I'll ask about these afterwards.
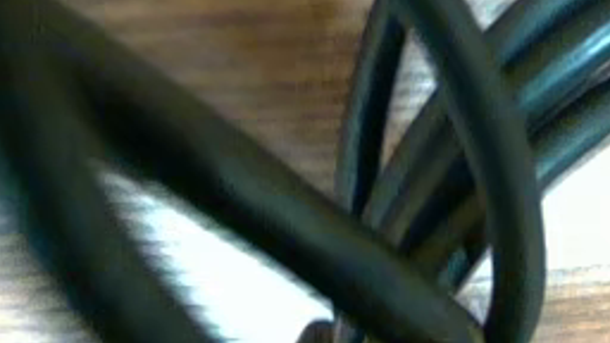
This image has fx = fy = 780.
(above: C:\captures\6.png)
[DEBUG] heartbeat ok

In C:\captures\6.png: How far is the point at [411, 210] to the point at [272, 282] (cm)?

3 cm.

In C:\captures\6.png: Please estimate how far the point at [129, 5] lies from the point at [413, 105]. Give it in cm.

4 cm.

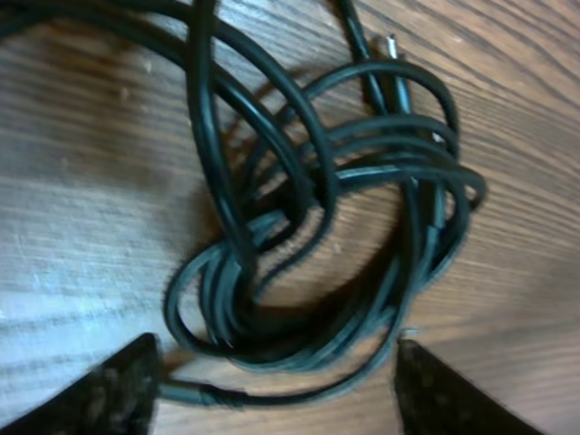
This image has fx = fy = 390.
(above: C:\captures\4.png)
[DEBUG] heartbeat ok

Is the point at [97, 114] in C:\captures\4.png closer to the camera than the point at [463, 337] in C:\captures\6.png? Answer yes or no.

No.

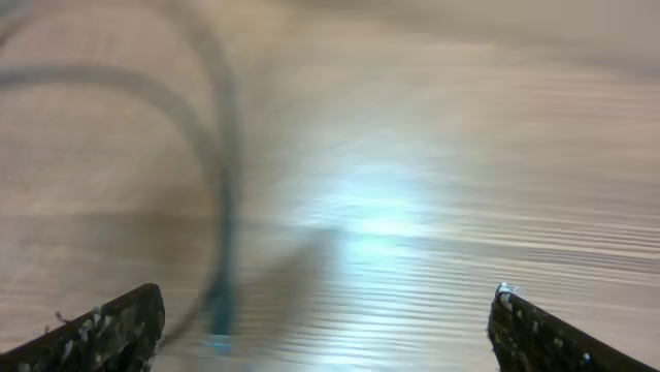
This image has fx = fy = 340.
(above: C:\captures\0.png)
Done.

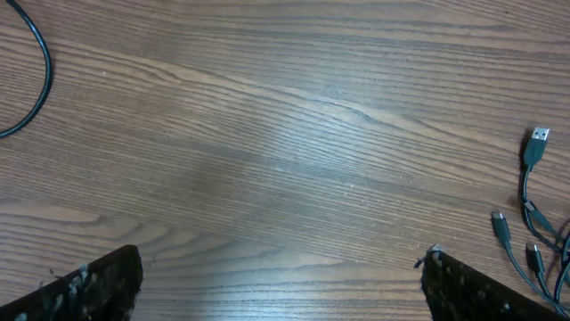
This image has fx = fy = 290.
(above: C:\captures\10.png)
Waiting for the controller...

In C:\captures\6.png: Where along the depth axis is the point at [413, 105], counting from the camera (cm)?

10 cm.

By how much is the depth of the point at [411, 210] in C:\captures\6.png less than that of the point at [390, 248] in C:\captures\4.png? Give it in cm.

8 cm.

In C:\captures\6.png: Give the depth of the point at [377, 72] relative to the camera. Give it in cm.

10 cm.

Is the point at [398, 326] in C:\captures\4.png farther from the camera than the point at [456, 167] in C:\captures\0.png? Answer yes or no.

No.

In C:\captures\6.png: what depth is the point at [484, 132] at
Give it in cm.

8 cm.

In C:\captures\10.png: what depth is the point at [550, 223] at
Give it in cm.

32 cm.

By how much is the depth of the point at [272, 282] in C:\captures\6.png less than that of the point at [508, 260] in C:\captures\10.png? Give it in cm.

20 cm.

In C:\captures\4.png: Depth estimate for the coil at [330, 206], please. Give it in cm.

12 cm.

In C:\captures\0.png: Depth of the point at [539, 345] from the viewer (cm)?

7 cm.

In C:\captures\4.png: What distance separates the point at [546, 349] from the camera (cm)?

26 cm.

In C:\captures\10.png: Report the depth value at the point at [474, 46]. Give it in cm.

31 cm.

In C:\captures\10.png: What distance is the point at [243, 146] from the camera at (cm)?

29 cm.

